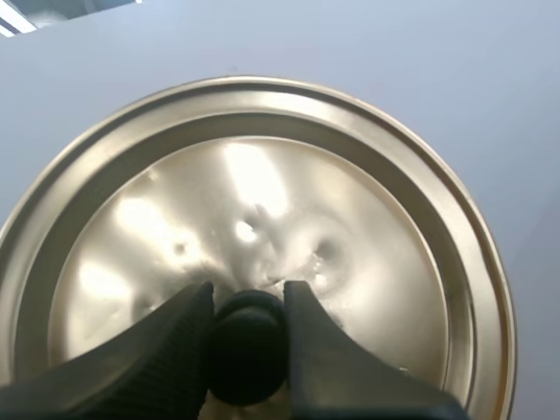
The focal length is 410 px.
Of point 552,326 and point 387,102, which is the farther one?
point 552,326

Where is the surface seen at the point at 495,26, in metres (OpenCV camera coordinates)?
(0.236, -0.201, 0.428)

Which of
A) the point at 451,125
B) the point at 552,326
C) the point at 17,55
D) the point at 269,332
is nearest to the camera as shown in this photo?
the point at 269,332

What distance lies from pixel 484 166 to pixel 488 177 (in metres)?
0.01

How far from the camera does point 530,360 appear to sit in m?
0.53

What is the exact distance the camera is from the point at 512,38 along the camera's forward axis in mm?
436

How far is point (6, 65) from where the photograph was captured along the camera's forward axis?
35.2 cm

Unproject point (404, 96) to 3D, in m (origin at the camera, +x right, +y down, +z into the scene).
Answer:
(0.131, -0.119, 0.419)

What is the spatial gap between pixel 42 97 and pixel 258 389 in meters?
0.35

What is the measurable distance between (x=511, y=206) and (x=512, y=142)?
0.08 metres

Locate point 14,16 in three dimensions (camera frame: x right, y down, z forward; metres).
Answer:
(-1.539, -1.124, 2.345)

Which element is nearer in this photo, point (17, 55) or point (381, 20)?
point (17, 55)

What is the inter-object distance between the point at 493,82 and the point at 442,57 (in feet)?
0.24

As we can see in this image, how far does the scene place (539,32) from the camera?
0.44 metres

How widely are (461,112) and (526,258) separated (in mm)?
211

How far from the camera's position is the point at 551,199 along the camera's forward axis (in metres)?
0.49

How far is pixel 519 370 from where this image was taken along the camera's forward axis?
0.53 metres

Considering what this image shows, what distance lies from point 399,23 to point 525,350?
44.5 centimetres

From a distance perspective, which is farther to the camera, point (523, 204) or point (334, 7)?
point (523, 204)

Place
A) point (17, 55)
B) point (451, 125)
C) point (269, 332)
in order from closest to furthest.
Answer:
point (269, 332) → point (17, 55) → point (451, 125)

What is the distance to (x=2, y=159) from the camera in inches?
14.42

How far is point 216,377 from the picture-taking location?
0.11m

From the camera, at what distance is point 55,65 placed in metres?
0.36
